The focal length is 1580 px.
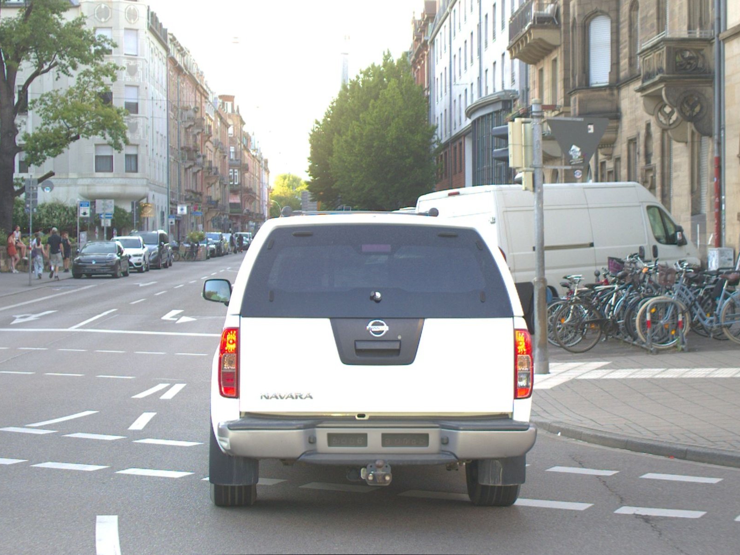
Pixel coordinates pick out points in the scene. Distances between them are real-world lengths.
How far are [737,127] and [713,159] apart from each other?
2.99 metres

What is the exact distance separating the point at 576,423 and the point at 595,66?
3219cm

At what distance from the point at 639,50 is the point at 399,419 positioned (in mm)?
36253

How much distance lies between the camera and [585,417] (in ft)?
47.5

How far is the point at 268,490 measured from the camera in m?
8.95

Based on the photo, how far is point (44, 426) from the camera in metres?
13.7

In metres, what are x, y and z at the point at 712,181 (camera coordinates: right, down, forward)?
(7.74, -2.17, 35.98)

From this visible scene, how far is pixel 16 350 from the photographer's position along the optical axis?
2307cm

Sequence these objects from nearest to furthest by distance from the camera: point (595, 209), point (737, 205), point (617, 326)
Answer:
point (617, 326), point (595, 209), point (737, 205)

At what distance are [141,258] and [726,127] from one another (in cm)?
3483

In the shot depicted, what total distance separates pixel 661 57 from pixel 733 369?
62.6 feet

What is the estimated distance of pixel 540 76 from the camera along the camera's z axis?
63.3 meters

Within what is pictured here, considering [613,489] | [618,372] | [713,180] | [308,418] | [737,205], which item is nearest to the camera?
[308,418]

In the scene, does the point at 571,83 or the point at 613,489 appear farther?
the point at 571,83

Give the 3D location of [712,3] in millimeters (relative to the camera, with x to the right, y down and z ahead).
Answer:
(7729, -6139, 35949)

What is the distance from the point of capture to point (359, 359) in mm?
8277

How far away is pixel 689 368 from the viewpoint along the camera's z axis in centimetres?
1840

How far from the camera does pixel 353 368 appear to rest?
8288 millimetres

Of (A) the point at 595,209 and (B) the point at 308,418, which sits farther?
(A) the point at 595,209

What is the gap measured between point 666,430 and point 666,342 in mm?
7940

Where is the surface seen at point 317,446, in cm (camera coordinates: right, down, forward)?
(-27, 87, 824)

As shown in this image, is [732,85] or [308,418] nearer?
[308,418]

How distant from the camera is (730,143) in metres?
33.3
